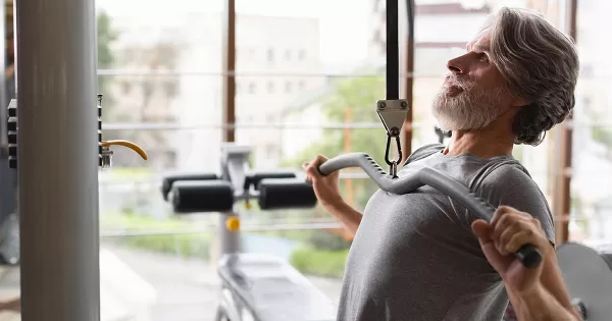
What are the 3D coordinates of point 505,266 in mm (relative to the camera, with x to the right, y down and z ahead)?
(265, 141, 1005)

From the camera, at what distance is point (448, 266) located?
1.26 metres

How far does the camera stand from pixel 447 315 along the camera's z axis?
4.17 feet

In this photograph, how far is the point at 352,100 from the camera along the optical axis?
523 cm

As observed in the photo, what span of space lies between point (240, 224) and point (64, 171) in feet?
5.51

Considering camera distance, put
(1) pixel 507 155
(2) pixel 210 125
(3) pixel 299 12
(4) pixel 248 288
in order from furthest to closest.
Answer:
(3) pixel 299 12 → (2) pixel 210 125 → (4) pixel 248 288 → (1) pixel 507 155

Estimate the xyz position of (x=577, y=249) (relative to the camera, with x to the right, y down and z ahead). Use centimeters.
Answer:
(72, 24, 201)

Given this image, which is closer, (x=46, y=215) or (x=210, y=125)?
(x=46, y=215)

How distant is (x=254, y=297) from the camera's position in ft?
7.28

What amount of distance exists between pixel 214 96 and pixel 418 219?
11.6 ft

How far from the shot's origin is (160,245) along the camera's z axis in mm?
5301

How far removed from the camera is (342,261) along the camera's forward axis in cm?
550

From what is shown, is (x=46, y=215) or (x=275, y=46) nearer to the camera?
(x=46, y=215)

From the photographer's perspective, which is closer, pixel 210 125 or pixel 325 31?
pixel 210 125

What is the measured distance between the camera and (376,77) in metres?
5.10

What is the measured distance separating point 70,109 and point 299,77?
161 inches

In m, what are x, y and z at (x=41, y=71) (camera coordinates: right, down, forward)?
(-0.37, -0.12, 1.06)

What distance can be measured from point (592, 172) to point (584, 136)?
445mm

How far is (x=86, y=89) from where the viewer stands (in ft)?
3.60

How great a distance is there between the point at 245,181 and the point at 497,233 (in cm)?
176

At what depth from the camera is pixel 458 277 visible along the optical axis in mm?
1257

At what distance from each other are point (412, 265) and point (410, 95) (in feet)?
8.75

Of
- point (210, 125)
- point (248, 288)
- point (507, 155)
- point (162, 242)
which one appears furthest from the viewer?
point (162, 242)
